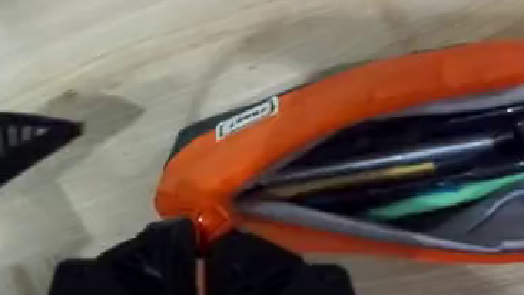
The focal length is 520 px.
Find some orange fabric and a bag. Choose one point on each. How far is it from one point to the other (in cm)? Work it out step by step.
Orange fabric: at (397, 83), depth ~ 23.1 cm
Bag: at (311, 136), depth ~ 22.8 cm
Offset in the image plane ~ 4.5 cm
Depth offset = 23.1 - 22.8 = 0.3 cm
Distance = sqrt(offset in the image plane**2 + depth offset**2) = sqrt(4.5**2 + 0.3**2) = 4.5 cm
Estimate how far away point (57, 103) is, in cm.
35.3
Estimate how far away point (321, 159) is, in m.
0.27
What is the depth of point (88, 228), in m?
0.36
